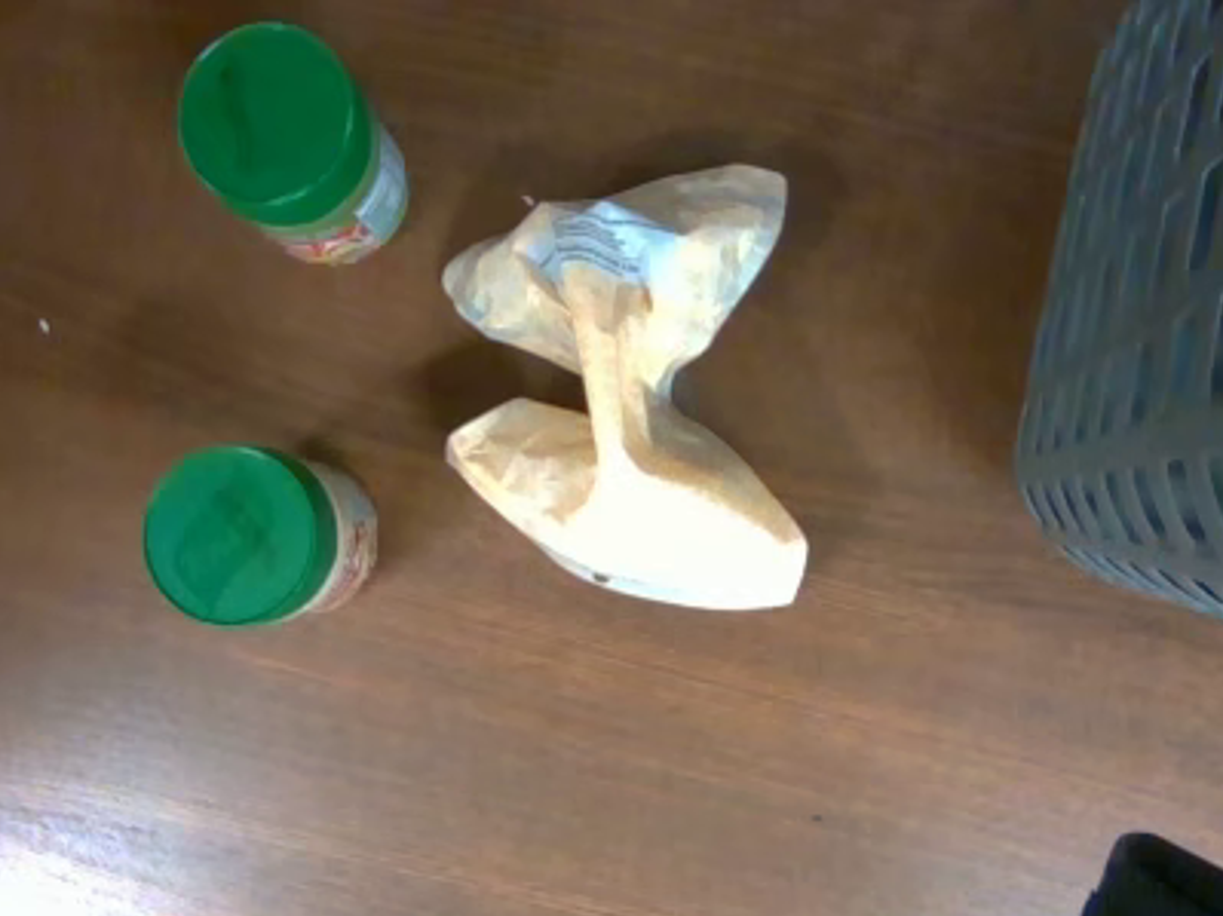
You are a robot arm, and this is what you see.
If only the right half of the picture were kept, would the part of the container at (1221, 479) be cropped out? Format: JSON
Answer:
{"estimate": "no"}
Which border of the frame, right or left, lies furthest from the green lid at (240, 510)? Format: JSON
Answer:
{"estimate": "right"}
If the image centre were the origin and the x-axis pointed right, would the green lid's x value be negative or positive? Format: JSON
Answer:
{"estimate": "negative"}
